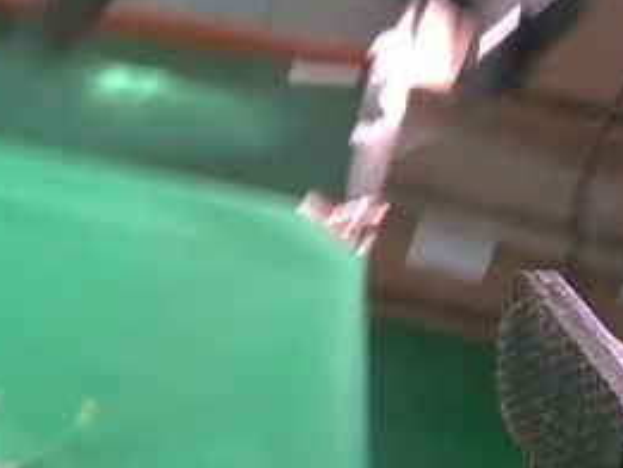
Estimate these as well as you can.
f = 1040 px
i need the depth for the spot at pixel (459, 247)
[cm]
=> 202.0 cm.
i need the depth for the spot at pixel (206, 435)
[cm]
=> 62.7 cm.
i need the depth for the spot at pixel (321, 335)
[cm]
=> 72.8 cm.
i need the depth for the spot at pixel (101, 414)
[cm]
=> 62.3 cm.
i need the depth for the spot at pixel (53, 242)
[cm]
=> 76.2 cm.
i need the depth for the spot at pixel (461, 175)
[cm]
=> 194.7 cm.
